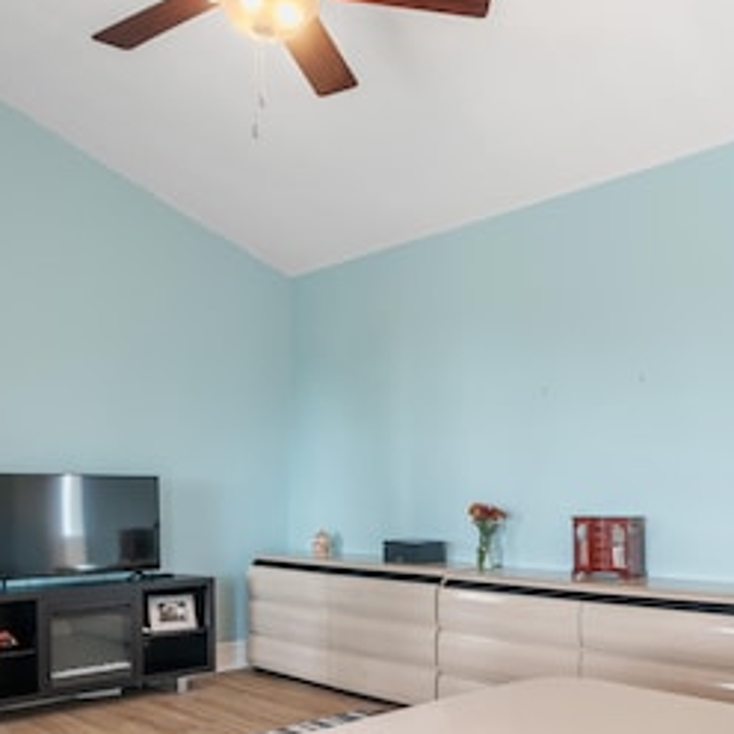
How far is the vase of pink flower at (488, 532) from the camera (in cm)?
444.1
